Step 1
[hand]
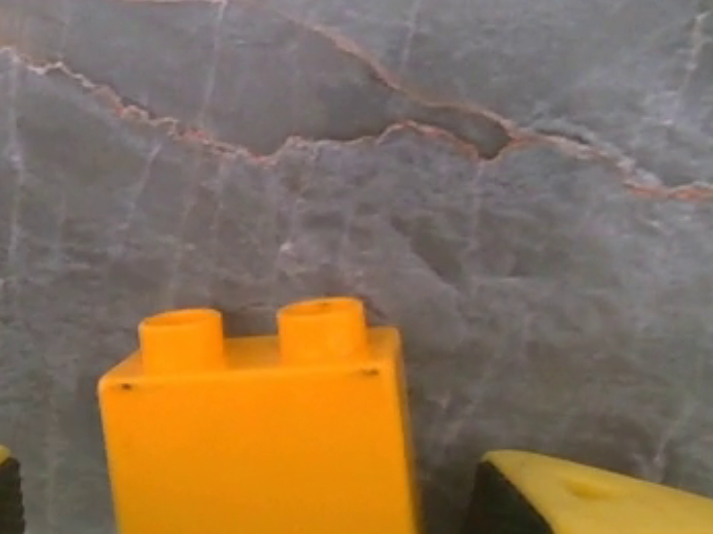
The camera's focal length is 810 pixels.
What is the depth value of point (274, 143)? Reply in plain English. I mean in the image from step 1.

The camera sees point (274, 143) at a depth of 0.094 meters.

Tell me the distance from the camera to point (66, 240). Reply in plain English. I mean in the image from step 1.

The camera sees point (66, 240) at a depth of 0.098 meters.

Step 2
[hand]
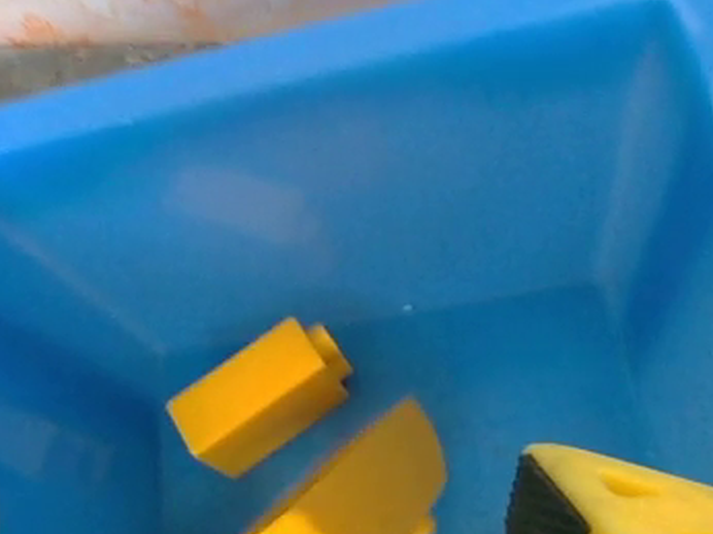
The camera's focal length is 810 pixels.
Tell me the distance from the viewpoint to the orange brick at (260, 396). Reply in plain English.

The depth at the orange brick at (260, 396) is 0.198 meters.

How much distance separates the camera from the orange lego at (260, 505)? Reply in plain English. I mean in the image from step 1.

Looking through the camera, the orange lego at (260, 505) is about 0.085 meters away.

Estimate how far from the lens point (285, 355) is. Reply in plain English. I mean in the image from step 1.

The depth at point (285, 355) is 0.085 meters.

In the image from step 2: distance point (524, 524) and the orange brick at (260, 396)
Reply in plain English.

As the crow flies, point (524, 524) to the orange brick at (260, 396) is 0.109 meters.

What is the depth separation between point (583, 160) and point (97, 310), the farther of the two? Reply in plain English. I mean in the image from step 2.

Measured from the camera, point (97, 310) sits behind point (583, 160) by 0.035 meters.

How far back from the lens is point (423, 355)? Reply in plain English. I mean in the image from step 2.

In camera coordinates, point (423, 355) has a depth of 0.225 meters.

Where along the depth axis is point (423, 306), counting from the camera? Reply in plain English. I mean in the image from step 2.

The z-distance from the camera to point (423, 306) is 0.226 meters.

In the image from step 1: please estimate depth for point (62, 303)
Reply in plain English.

Looking through the camera, point (62, 303) is about 0.100 meters away.

